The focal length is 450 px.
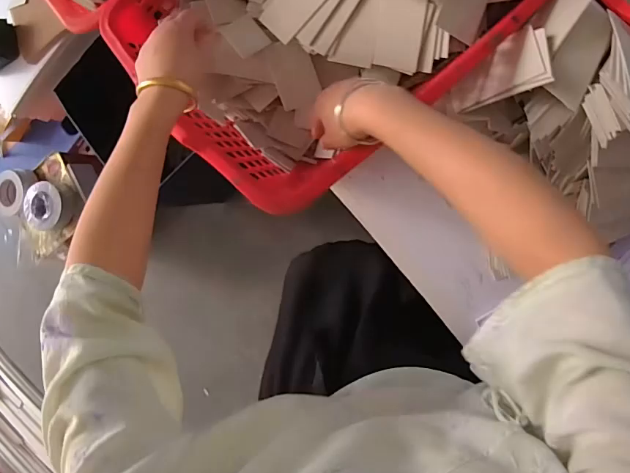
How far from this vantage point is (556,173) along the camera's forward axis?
0.527 meters

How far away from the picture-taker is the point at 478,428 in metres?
0.293

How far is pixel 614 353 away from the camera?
20.9 centimetres

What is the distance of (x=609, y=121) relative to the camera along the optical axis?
393 millimetres

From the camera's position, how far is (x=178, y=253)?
4.951ft

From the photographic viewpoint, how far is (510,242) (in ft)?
0.989

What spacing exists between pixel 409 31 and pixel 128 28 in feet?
1.085

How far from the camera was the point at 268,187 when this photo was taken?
47.8cm

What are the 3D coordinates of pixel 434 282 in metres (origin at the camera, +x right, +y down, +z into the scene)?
(0.166, 0.063, 0.609)

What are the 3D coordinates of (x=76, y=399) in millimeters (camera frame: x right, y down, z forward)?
(-163, 111, 264)

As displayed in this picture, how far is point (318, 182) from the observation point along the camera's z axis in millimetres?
469

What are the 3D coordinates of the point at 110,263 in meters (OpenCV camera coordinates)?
(-0.170, 0.021, 0.348)

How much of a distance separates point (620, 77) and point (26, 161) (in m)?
1.609

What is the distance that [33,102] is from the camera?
1.099 meters
